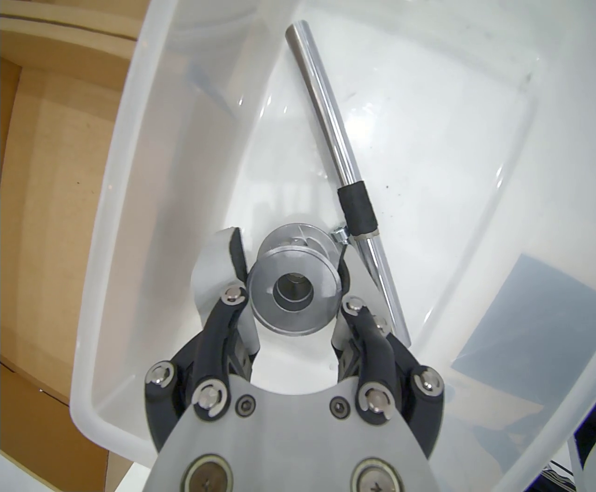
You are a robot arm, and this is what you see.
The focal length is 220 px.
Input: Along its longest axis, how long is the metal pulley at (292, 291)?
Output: 6.2 cm
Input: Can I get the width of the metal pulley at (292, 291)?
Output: 4.4 cm
